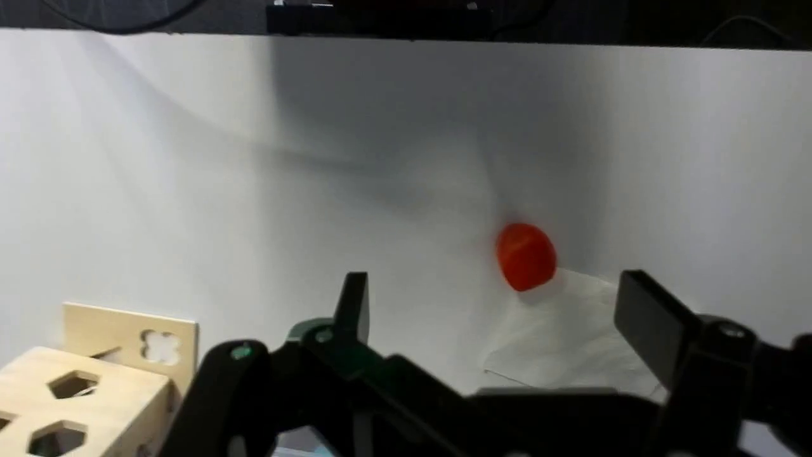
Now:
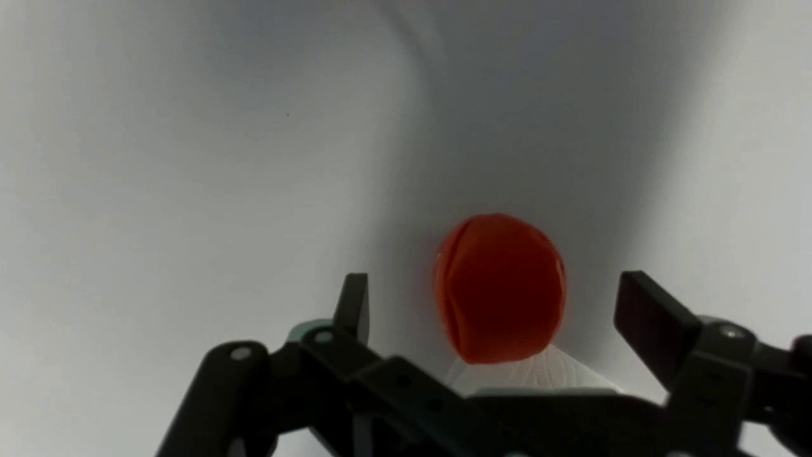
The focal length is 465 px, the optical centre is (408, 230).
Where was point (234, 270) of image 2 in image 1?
[408, 274]
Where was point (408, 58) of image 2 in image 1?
[458, 159]
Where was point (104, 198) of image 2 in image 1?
[344, 260]
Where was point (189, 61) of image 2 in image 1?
[361, 192]
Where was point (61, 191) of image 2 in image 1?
[326, 262]
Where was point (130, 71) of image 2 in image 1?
[337, 204]
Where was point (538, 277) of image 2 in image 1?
[542, 250]
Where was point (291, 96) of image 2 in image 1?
[409, 193]
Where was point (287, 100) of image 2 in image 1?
[408, 195]
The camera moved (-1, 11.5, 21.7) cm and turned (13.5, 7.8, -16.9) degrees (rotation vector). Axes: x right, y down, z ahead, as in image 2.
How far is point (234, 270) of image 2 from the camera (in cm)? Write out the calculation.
Match in image 1: (408, 274)
Lens distortion: small
Without the rotation = (408, 274) rotated by (-13.5, -7.8, 16.9) degrees = (313, 377)
Shift in y = 377 − 270 = 107 px
Pixels from centre = 377 − 230 = 147 px
Depth = (focal length × move down − pixels from centre × move ahead) / shift = (465 × 11.5 − 147 × 21.7) / 107 = (5347.5 − 3189.9) / 107 = 2157.6 / 107 = 20.2 cm
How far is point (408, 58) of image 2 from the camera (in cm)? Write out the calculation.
Match in image 1: (458, 159)
Lens distortion: small
Without the rotation = (458, 159) rotated by (-13.5, -7.8, 16.9) degrees = (397, 276)
Shift in y = 276 − 58 = 218 px
Pixels from centre = 276 − 230 = 46 px
Depth = (focal length × move down − pixels from centre × move ahead) / shift = (465 × 11.5 − 46 × 21.7) / 218 = (5347.5 − 998.2) / 218 = 4349.3 / 218 = 20.0 cm
